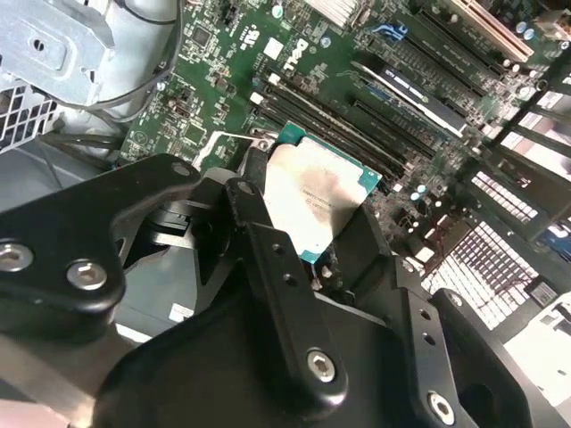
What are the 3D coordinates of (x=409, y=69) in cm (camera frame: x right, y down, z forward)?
(10.4, -11.9, 29.3)

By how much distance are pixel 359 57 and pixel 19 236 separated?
0.234 metres

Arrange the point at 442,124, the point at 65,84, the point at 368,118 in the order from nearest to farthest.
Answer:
1. the point at 65,84
2. the point at 442,124
3. the point at 368,118

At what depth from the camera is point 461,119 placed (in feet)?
0.796

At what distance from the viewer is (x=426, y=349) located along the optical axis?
80 mm

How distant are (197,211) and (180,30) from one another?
8.82 inches

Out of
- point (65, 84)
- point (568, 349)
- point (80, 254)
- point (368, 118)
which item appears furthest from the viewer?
point (568, 349)

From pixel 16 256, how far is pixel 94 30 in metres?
0.200

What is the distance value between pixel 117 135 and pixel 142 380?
324 mm

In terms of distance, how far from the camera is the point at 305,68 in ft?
0.959

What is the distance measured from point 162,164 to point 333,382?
7.5 cm

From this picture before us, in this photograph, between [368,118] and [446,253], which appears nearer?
[368,118]

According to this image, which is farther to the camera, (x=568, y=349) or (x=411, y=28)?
(x=568, y=349)

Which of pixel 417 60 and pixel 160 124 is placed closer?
pixel 417 60

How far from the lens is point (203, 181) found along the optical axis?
0.115m

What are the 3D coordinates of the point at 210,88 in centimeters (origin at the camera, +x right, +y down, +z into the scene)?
(-6.3, -10.5, 29.9)

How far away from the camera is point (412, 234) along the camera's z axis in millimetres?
363

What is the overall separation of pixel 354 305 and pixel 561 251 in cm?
19.5

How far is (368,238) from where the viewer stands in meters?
0.135

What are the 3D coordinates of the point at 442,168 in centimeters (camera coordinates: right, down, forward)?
(15.0, -4.2, 33.5)

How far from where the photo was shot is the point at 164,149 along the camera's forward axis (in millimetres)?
323

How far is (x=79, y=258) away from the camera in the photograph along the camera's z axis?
6.3cm

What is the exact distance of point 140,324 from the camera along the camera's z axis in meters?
0.236
